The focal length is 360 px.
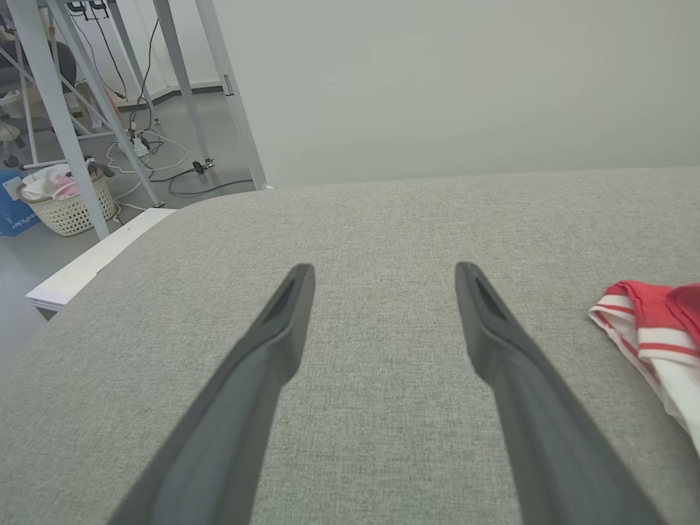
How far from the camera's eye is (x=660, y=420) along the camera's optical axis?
0.544ft

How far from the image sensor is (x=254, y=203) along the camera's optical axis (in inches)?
17.20

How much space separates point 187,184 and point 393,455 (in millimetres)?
1550

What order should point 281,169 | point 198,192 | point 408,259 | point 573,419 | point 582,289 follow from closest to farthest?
point 573,419 → point 582,289 → point 408,259 → point 281,169 → point 198,192

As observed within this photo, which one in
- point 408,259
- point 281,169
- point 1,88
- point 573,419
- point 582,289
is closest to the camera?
point 573,419

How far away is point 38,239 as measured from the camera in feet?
4.36

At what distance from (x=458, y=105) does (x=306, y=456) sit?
56.1cm

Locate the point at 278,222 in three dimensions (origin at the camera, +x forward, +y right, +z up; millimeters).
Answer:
(380, -75, 43)

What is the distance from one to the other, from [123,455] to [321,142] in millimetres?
572

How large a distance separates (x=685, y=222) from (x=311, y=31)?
1.785ft

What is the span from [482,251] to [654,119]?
495 millimetres

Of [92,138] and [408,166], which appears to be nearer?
[408,166]

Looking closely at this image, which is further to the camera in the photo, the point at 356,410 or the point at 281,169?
the point at 281,169

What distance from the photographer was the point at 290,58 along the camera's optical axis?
576 mm

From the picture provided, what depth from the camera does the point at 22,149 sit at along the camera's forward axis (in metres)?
2.10

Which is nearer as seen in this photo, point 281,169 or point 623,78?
point 623,78

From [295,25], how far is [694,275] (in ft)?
1.94

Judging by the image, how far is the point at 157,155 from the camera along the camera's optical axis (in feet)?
6.01

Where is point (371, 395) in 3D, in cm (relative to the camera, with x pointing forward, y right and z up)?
(20.6, 1.3, -7.6)

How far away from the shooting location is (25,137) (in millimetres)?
2103

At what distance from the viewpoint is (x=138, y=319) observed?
292 mm

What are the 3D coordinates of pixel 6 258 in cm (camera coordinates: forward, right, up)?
(126.6, -120.3, 1.4)

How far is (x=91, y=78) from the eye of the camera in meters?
1.10
